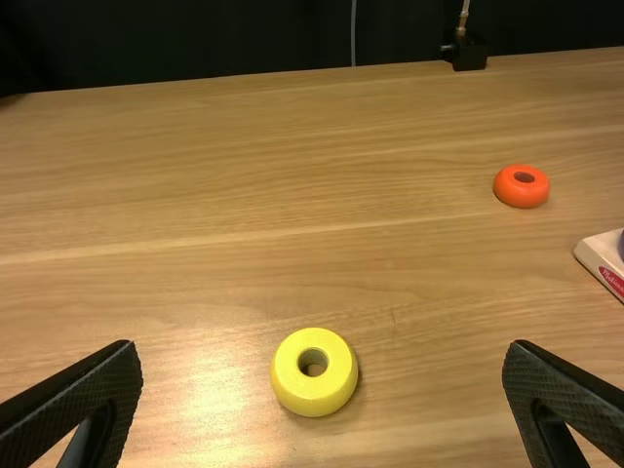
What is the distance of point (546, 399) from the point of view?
0.217 feet

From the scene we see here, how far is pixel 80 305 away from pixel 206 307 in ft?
0.30

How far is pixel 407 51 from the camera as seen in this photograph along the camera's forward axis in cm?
59.5

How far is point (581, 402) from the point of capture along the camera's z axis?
0.06 meters

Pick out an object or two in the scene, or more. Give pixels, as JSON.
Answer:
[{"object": "yellow ring", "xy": [314, 370]}]

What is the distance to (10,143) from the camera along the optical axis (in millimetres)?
444

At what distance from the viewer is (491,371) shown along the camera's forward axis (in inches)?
8.55

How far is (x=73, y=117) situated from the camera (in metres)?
0.49

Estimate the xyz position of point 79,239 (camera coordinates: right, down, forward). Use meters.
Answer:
(-0.197, 0.006, 0.317)

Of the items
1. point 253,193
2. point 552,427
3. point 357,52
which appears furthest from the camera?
point 357,52

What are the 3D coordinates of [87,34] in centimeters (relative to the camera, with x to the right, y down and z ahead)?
(-33.7, -29.1, 55.7)

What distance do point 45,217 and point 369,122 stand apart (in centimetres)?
34.1

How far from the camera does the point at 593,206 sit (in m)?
0.32

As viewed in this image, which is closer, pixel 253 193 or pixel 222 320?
pixel 222 320

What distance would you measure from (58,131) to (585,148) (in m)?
0.59

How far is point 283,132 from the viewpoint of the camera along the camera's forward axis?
1.423 feet

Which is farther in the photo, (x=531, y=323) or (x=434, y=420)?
(x=531, y=323)

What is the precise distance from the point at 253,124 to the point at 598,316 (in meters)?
0.38
